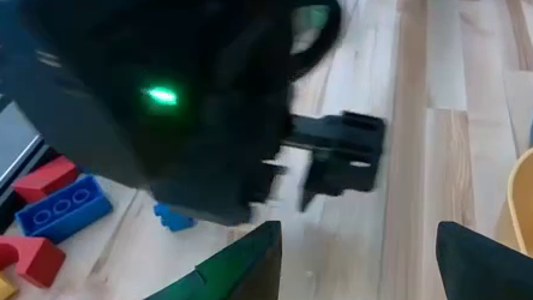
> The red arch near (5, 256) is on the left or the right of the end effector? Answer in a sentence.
To line up with the red arch near (5, 256), the gripper must shift left.
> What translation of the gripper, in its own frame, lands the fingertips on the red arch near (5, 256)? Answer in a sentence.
Go 26.4 cm to the left, 11.1 cm down and 16.5 cm forward.
